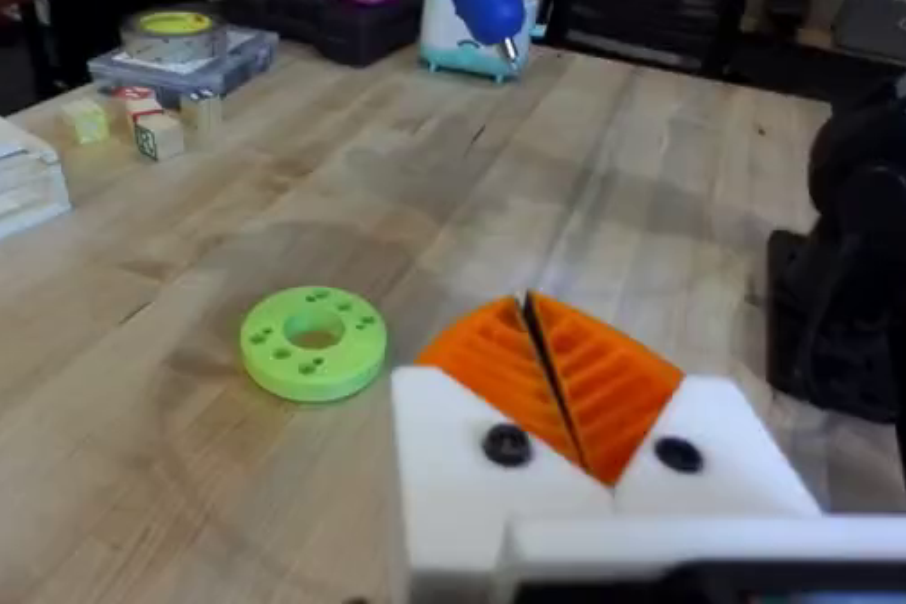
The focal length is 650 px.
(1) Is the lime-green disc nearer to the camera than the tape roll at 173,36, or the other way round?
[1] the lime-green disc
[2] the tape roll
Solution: 1
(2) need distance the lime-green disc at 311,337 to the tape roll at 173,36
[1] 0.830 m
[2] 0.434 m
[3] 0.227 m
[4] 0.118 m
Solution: 2
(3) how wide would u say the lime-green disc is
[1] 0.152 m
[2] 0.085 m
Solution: 2
